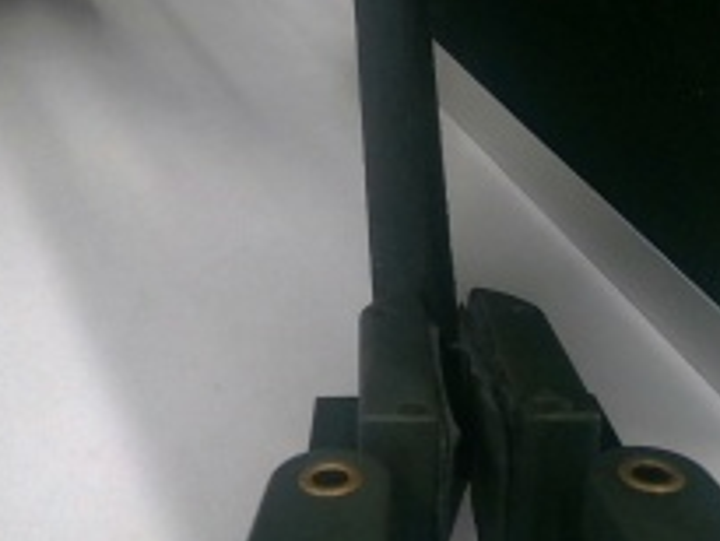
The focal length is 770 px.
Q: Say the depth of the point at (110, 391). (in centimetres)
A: 16.7 cm
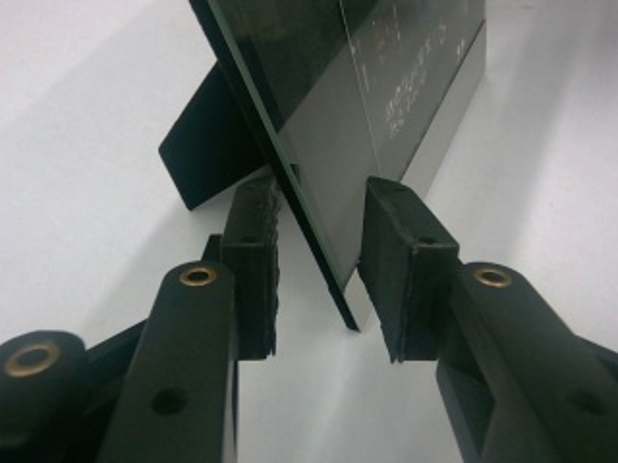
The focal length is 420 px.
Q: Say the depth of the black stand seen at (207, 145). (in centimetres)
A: 17.2 cm
